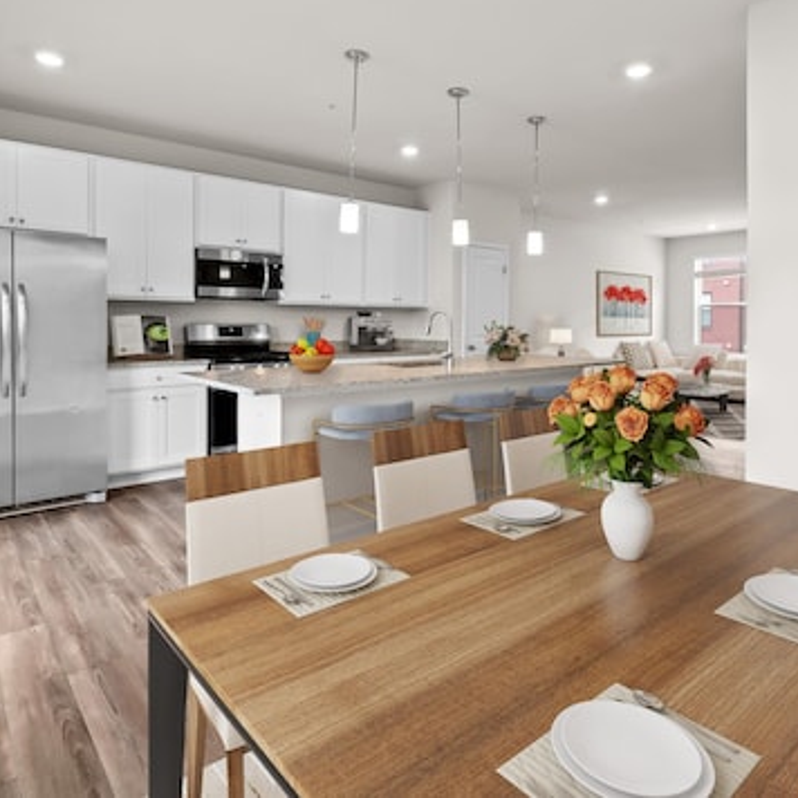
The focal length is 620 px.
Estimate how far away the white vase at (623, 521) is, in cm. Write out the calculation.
Opposite edges: (627, 482), (627, 561)
Physical span ≈ 17.5 cm
Span in pixels = 561 − 482 = 79 px
Depth = focal length × physical span ÷ span in pixels = 620 × 17.5 ÷ 79 = 137.3 cm
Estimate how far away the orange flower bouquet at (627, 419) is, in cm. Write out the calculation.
Opposite edges: (549, 423), (707, 423)
Physical span ≈ 34.8 cm
Span in pixels = 707 − 549 = 158 px
Depth = focal length × physical span ÷ span in pixels = 620 × 34.8 ÷ 158 = 136.6 cm
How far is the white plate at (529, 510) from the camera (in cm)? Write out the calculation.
Opposite edges: (486, 512), (562, 512)
Physical span ≈ 20.2 cm
Span in pixels = 562 − 486 = 76 px
Depth = focal length × physical span ÷ span in pixels = 620 × 20.2 ÷ 76 = 164.8 cm
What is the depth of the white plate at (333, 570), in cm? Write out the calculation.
Opposite edges: (287, 575), (379, 571)
Physical span ≈ 18.6 cm
Span in pixels = √((379 − 287)² + (575 − 571)²) = 92 px
Depth = focal length × physical span ÷ span in pixels = 620 × 18.6 ÷ 92 = 125.3 cm
